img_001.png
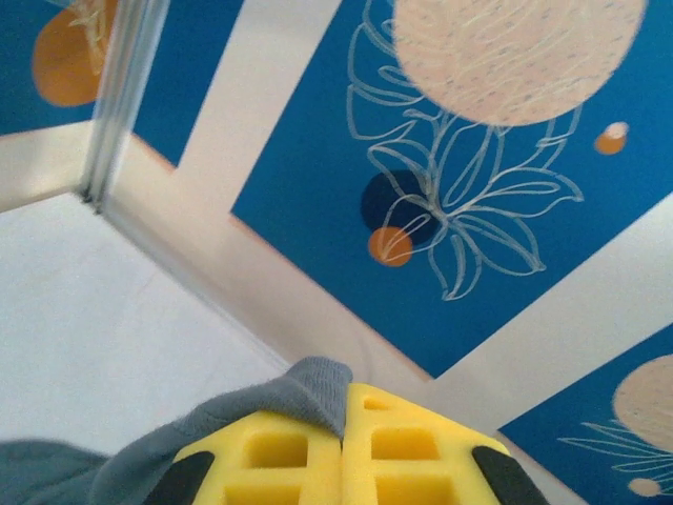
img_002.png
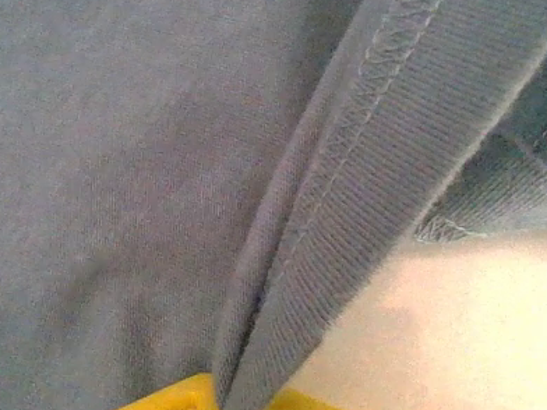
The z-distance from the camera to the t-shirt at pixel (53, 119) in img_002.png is 4.3 in.
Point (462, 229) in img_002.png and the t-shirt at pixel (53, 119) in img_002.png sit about 3.2 in from each other.
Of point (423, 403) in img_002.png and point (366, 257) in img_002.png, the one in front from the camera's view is point (366, 257) in img_002.png.
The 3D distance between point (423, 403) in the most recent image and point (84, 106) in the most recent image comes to 3.3 in.
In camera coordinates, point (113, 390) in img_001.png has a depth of 19.7 in.
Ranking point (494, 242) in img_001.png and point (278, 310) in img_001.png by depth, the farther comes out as point (278, 310) in img_001.png.
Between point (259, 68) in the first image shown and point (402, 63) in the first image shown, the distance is 7.5 in.
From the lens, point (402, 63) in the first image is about 18.8 in away.
